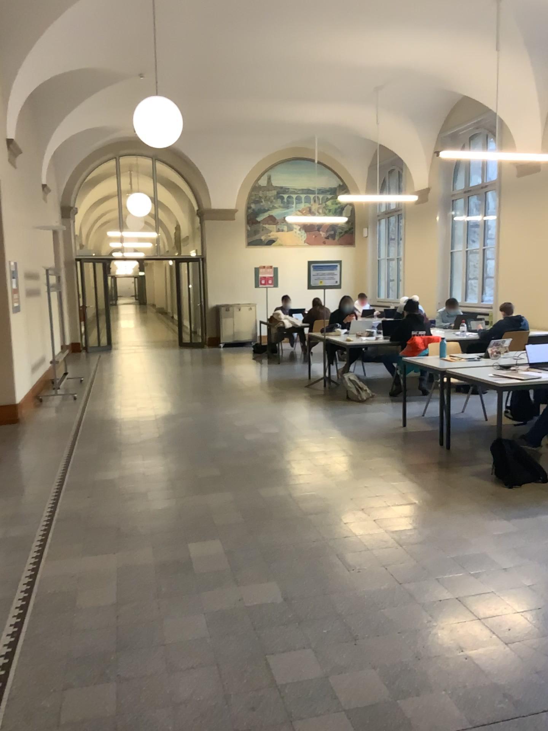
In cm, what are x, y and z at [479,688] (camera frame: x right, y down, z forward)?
(78, 125, 230)

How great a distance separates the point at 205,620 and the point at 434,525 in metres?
1.66

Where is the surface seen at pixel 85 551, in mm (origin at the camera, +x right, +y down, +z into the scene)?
(-1078, 1114, 3506)

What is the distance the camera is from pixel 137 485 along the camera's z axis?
458cm

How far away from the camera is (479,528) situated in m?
3.73

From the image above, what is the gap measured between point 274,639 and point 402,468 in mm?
2522

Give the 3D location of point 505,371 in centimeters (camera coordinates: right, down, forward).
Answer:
(184, 11, 483)

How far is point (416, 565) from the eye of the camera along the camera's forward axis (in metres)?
3.27

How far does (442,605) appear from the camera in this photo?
2863 mm

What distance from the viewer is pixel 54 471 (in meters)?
4.87

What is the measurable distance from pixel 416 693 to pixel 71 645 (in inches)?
56.6

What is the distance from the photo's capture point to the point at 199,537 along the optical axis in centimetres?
368

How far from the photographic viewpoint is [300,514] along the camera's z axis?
4.01 m

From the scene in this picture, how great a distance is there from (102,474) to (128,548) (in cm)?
139

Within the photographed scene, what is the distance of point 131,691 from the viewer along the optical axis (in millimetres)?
2307

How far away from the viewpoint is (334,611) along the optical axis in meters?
2.82
